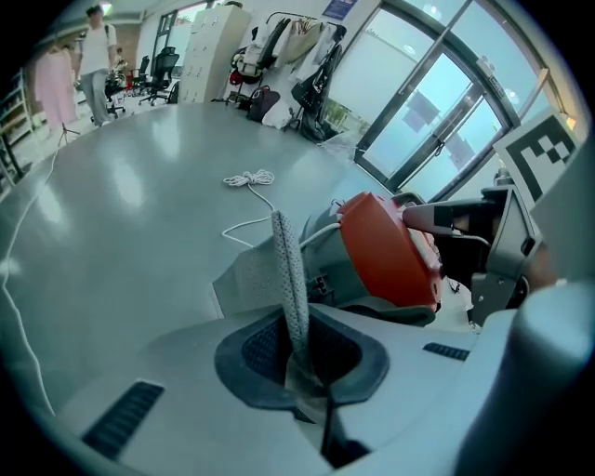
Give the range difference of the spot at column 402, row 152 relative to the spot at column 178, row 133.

96.7 centimetres.

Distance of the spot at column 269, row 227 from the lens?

59.1 centimetres.

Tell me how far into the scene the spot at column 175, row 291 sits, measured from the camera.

31.1 centimetres.

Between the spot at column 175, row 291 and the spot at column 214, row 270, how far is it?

13.2 centimetres.

